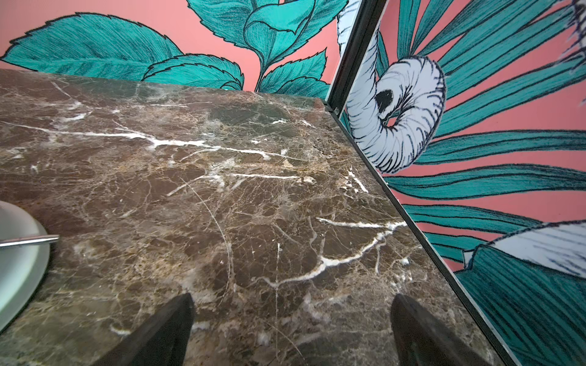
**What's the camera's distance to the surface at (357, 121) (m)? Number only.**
0.443

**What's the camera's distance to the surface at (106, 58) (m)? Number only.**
0.326

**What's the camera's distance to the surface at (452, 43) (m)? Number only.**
0.264

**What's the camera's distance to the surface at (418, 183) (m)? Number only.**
0.319

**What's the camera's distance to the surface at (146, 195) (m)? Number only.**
0.200

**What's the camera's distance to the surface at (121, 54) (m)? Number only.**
0.328

